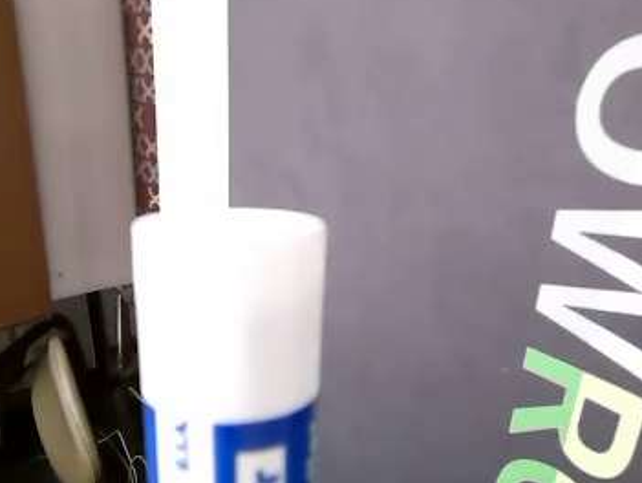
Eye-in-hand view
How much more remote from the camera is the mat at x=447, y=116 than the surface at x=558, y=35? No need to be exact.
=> 3 centimetres
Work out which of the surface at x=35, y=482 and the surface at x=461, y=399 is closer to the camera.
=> the surface at x=461, y=399
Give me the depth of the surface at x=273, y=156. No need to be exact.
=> 31 centimetres
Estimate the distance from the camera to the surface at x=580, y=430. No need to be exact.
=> 21 centimetres
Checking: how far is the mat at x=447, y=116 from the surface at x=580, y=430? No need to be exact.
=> 11 centimetres
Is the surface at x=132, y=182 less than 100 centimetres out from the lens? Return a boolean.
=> true
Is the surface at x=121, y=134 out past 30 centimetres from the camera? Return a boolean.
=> true
